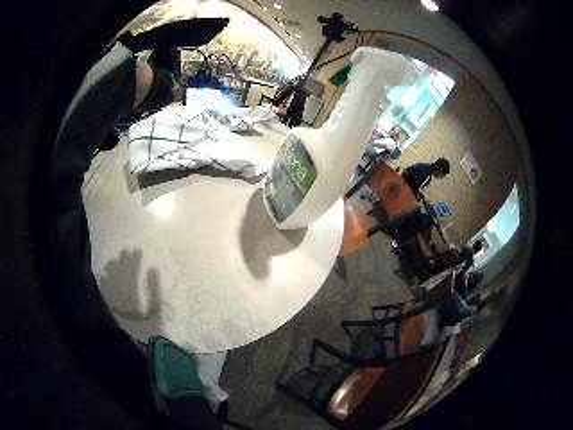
**need distance pixel column 217, row 215 to pixel column 385, row 108
In m, please. Tell me briefly.**
Around 4.041 meters, point to point.

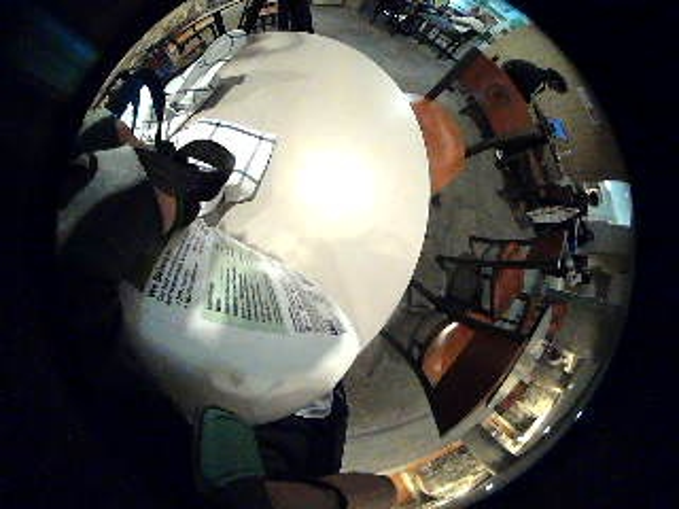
**need distance pixel column 382, row 287 to pixel column 423, row 321
In m, please. Tell me briefly.**
Around 0.895 meters, point to point.

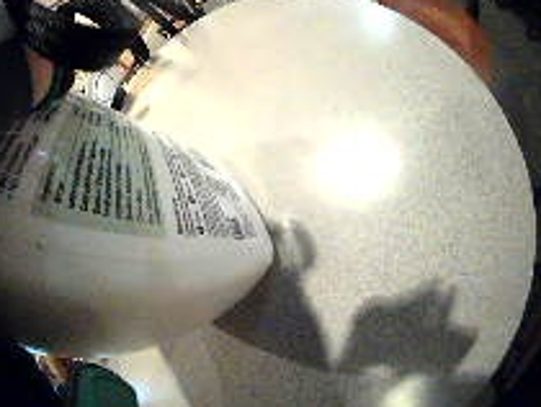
**need distance pixel column 349, row 220 to pixel column 266, row 253
In m, please. Tell me briefly.**
Around 0.038 meters, point to point.

